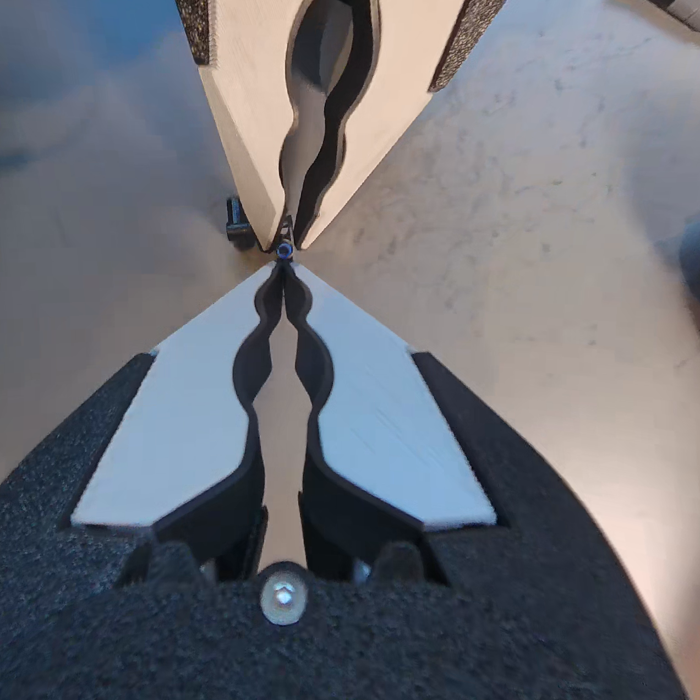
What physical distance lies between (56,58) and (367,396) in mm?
187

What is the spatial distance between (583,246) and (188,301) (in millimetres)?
154

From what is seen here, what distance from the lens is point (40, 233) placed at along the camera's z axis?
162mm

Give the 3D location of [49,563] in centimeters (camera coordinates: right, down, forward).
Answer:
(-4.0, 2.8, 5.6)

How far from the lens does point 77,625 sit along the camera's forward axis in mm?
48

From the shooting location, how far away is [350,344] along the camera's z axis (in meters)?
0.100

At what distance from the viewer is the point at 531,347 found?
18.2 cm

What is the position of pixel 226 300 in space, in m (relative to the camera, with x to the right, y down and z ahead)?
(-0.032, -0.013, 0.109)

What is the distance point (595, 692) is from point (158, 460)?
61mm

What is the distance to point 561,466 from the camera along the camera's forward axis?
0.189 metres

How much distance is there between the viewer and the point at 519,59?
168mm

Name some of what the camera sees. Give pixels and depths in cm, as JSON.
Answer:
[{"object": "pale worktop", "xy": [504, 182], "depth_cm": 17.3}]

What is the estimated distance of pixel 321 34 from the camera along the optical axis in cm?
15.8

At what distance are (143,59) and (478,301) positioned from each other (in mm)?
163

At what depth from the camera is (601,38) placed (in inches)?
6.65
